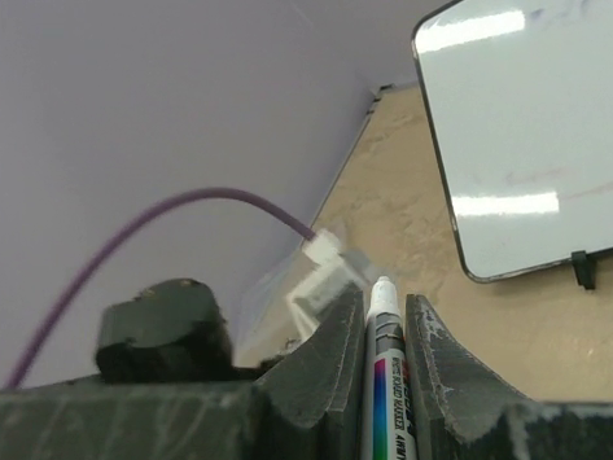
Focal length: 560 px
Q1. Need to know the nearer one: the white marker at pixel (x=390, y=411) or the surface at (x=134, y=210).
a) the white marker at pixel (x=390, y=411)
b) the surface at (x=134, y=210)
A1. a

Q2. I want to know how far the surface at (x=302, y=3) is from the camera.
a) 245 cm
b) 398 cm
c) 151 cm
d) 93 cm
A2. d

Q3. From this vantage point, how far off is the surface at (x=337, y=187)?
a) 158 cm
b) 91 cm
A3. b

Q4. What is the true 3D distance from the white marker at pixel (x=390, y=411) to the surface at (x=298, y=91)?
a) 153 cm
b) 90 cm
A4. b

